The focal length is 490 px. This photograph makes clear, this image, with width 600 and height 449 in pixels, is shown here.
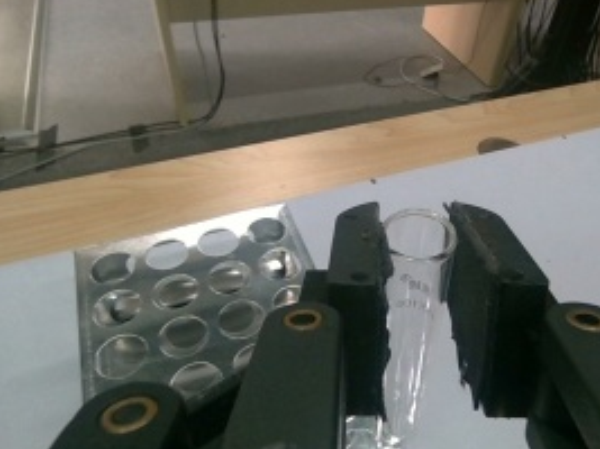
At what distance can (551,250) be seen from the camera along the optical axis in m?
0.329

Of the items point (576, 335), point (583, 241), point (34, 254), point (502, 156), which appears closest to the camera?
point (576, 335)

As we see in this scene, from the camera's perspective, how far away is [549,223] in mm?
349

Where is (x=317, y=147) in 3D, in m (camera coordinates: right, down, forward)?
(0.018, -0.071, 0.450)

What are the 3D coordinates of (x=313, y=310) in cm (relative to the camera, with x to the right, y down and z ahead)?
(0.2, 1.3, 7.6)

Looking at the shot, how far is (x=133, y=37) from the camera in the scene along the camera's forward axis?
6.875ft

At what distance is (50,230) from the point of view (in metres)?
0.378

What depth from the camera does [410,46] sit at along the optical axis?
205.2cm

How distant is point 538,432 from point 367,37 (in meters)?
2.227

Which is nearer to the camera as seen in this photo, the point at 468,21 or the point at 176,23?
the point at 176,23

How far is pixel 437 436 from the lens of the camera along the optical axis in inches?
9.47

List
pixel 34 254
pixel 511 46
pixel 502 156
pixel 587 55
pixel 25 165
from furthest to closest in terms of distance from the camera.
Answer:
1. pixel 511 46
2. pixel 25 165
3. pixel 587 55
4. pixel 502 156
5. pixel 34 254

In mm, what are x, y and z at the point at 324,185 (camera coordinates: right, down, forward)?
(22, -33, 413)

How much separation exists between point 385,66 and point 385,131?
156.3cm

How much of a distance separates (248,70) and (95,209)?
159.5cm

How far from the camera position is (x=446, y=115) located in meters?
0.489

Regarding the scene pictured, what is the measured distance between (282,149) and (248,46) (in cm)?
172.2

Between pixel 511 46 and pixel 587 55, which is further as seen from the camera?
pixel 511 46

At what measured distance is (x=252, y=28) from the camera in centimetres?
216.1

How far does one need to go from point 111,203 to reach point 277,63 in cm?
164.3

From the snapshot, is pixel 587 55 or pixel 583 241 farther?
pixel 587 55

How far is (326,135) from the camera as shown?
461mm
